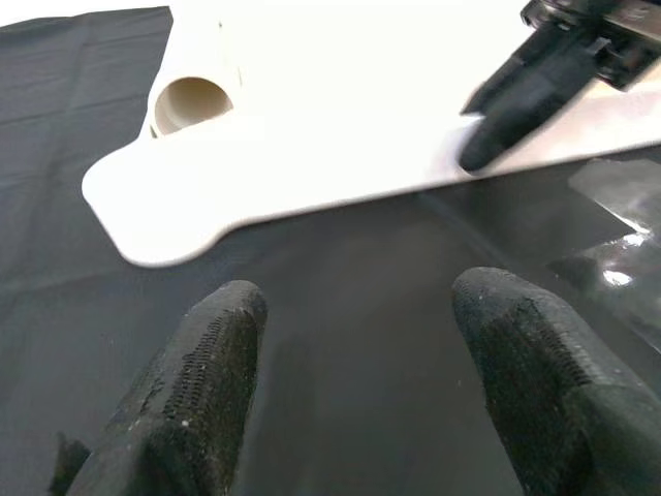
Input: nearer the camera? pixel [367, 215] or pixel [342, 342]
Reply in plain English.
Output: In the comparison between pixel [367, 215] and pixel [342, 342], the closer to the camera is pixel [342, 342].
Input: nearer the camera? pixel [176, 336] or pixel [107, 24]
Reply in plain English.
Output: In the comparison between pixel [176, 336] and pixel [107, 24], the closer to the camera is pixel [176, 336].
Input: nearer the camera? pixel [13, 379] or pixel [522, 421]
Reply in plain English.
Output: In the comparison between pixel [13, 379] and pixel [522, 421], the closer to the camera is pixel [522, 421].
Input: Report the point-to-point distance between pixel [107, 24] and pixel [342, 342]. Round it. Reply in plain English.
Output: Pixel [107, 24] and pixel [342, 342] are 21 inches apart.
